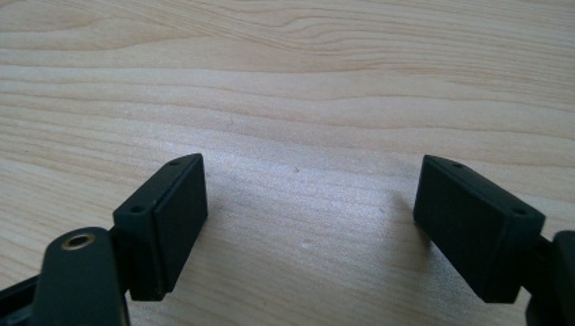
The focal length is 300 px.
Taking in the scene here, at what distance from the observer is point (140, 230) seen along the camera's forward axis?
6.1cm

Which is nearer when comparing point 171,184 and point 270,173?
point 171,184

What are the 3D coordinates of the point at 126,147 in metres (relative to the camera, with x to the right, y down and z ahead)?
(-0.063, -0.006, 0.115)

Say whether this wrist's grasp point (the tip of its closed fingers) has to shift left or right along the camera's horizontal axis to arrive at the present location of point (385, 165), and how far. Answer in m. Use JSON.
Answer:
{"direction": "right", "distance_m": 0.029}

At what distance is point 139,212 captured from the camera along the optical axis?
61mm

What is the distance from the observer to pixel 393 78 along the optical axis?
13.4cm

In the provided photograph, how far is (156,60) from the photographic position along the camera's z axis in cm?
13.7

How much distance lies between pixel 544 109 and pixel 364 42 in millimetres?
84

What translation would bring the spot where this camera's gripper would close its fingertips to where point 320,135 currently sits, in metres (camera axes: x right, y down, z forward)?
(0.005, -0.018, 0.007)

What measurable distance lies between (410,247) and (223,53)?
0.115m

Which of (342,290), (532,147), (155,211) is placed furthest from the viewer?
(532,147)

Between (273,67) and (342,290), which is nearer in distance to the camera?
(342,290)

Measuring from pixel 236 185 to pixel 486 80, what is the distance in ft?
0.397

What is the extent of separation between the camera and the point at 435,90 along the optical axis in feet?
0.429

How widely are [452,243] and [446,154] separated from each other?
5.2 cm

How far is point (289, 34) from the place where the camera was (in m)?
0.146

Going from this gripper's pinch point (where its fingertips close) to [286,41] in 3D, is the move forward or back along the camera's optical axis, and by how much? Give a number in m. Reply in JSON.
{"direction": "forward", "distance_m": 0.031}

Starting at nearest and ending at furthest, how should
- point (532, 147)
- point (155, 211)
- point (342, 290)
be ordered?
1. point (155, 211)
2. point (342, 290)
3. point (532, 147)

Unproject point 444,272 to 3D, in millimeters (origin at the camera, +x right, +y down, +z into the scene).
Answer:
(51, 36, 96)

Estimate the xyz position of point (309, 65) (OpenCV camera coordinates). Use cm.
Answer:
(1.1, -4.5, 13.6)

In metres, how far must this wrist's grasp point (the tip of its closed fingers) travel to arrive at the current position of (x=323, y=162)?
0.009

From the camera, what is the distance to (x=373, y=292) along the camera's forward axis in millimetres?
93

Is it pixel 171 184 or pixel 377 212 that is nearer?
pixel 171 184

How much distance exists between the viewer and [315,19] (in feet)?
0.495

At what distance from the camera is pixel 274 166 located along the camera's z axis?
0.112 meters

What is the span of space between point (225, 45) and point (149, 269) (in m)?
0.112
